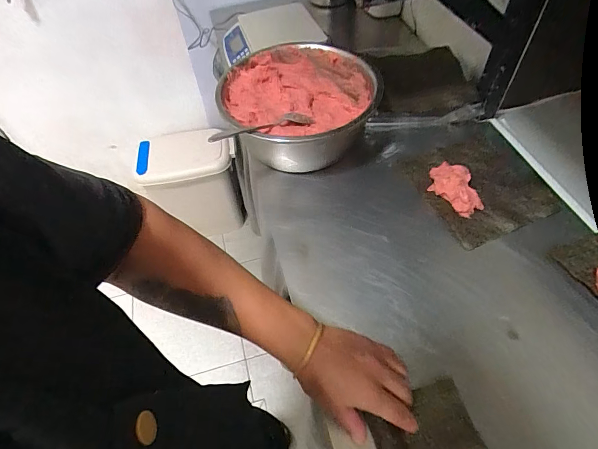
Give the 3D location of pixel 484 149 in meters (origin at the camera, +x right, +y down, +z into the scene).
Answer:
(0.354, -0.143, 0.689)

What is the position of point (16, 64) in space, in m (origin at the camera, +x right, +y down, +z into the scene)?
(-0.788, -0.447, 1.008)

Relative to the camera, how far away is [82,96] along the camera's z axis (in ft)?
3.877

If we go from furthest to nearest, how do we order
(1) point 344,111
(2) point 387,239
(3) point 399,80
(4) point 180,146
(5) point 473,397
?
(4) point 180,146 > (3) point 399,80 > (1) point 344,111 > (2) point 387,239 > (5) point 473,397

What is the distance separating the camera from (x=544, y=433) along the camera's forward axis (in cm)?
41.5

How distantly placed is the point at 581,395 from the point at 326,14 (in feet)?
3.654

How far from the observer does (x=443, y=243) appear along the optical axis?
22.33 inches

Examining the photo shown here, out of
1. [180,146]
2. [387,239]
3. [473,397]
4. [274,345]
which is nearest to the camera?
[274,345]

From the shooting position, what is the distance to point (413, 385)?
0.451 m

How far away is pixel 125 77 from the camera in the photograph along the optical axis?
4.069 ft

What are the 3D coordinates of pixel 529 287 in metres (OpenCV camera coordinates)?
(0.328, 0.090, 0.514)

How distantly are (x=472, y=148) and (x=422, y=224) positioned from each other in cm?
22.2

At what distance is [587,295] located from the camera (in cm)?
50.1

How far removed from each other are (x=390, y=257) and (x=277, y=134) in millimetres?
264

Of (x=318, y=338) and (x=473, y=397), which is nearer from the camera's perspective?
(x=318, y=338)

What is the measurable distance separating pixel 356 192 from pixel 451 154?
0.677 feet

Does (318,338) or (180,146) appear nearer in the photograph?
(318,338)

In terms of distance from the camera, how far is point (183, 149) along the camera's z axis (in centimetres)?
132.7

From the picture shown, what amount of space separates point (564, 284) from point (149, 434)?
564mm

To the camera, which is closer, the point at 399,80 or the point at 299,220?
the point at 299,220

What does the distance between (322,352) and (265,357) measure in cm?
90.7

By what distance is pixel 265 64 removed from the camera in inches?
27.07

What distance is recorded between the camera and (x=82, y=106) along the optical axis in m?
1.189
